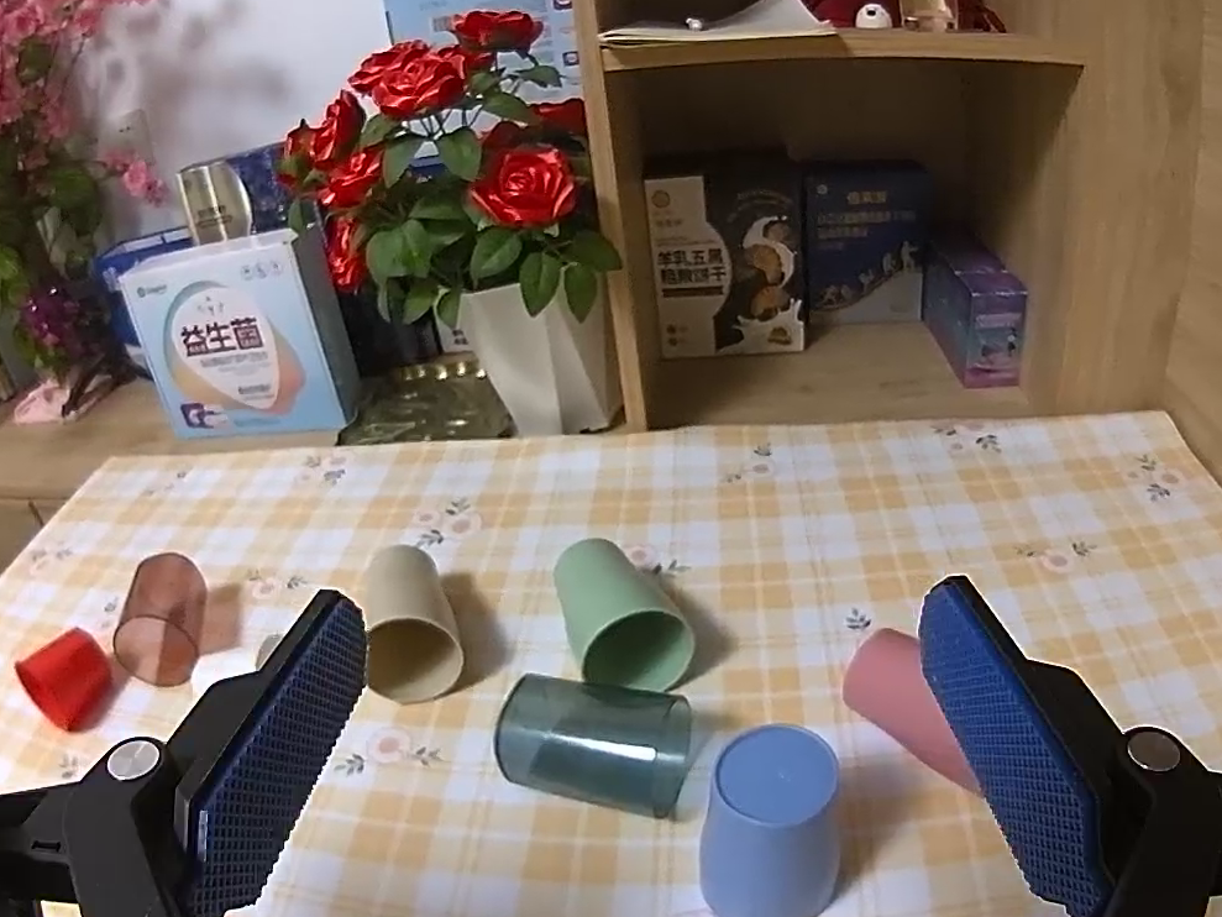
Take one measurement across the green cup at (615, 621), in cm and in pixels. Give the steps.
True size ≈ 6.1 cm
Edge pixels: (576, 654), (657, 587)
Size in pixels = √((657 - 576)² + (654 - 587)²) = 105 px
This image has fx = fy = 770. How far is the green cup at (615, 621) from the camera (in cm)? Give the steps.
Depth = focal length · true size / size in pixels = 770 · 6.1 / 105 = 44.7 cm
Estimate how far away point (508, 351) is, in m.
0.704
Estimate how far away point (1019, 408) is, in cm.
72.8
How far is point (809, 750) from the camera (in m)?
0.289
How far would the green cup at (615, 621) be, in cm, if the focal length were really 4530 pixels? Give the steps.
Depth = focal length · true size / size in pixels = 4530 · 6.1 / 105 = 263.2 cm
